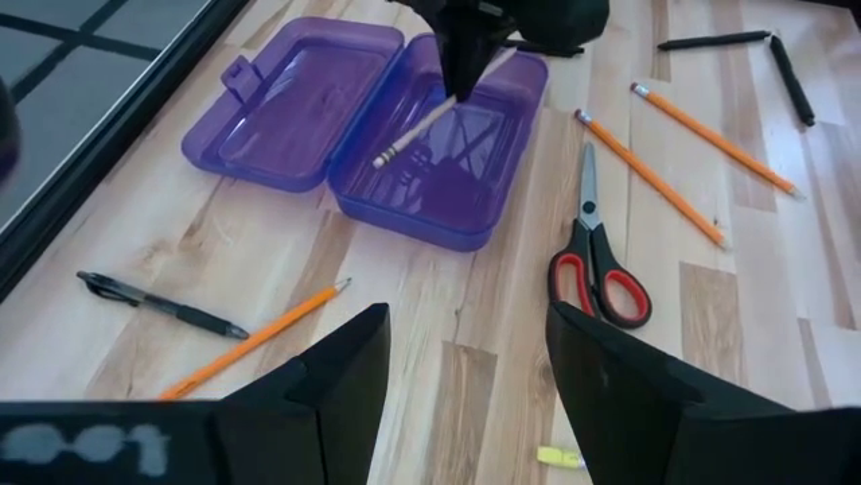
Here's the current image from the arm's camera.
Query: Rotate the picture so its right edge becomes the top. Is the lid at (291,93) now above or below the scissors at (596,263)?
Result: below
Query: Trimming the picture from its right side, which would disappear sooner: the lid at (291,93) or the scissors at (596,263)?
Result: the scissors
